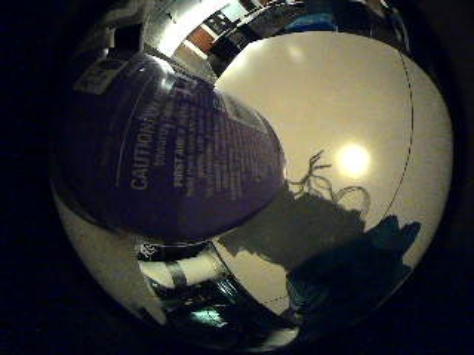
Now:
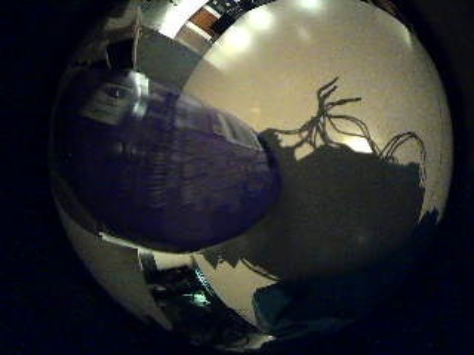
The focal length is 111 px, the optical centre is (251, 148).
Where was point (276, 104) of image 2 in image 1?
[285, 164]
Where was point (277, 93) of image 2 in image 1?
[285, 157]
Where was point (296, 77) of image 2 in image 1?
[298, 147]
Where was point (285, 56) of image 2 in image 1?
[290, 125]
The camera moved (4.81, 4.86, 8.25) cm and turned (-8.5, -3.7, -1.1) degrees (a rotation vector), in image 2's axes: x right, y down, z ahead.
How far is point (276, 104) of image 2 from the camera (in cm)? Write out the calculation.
Same point in image 1: (285, 164)
Lens distortion: small
With the camera's turn undone = (285, 164) rotated by (8.5, 3.7, 1.1) degrees = (292, 148)
Disparity in y = 148 - 104 = 44 px
Pixels from centre = 148 - 148 = 0 px
Depth = (focal length * move down - pixels from centre * move ahead) / disparity = (111 * 4.86 - 0 * 8.25) / 44 = (539.46 - 0) / 44 = 539.46 / 44 = 12.3 cm
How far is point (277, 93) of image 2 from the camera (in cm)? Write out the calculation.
Same point in image 1: (285, 157)
Lens distortion: small
With the camera's turn undone = (285, 157) rotated by (8.5, 3.7, 1.1) degrees = (293, 141)
Disparity in y = 141 - 93 = 48 px
Pixels from centre = 141 - 148 = -7 px
Depth = (focal length * move down - pixels from centre * move ahead) / disparity = (111 * 4.86 - (-7) * 8.25) / 48 = (539.46 - (-57.75)) / 48 = 597.21 / 48 = 12.4 cm
